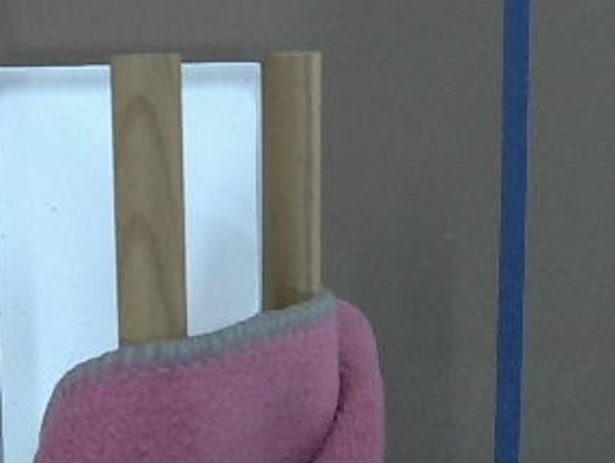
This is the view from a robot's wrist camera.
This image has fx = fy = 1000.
Input: depth check: the point at (119, 147) beyond the point at (555, 235)? (Y/N)
Output: N
Input: depth check: the point at (504, 59) beyond the point at (140, 240)? (Y/N)
Output: Y
Input: depth check: the point at (104, 145) beyond the point at (562, 440)? (Y/N)
Output: N
Input: Would you say the point at (607, 250) sits under 62 cm away from the camera? (Y/N)
Output: Y
Input: The point at (504, 59) is how far from the point at (555, 235)? Round it.
Output: 7 cm
Input: The point at (119, 147) is how far from the point at (562, 440)? Round it.
Output: 26 cm
